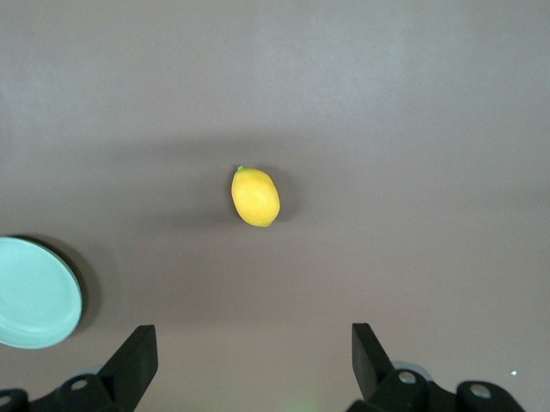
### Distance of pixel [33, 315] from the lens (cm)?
Approximately 55.2cm.

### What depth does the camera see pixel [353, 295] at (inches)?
Approximately 21.3in.

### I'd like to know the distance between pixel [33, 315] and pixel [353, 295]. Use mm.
Approximately 534mm.

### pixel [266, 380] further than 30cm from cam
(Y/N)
Y.

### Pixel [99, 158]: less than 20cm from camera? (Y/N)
N.

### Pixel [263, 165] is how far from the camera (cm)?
Approximately 47.9cm.

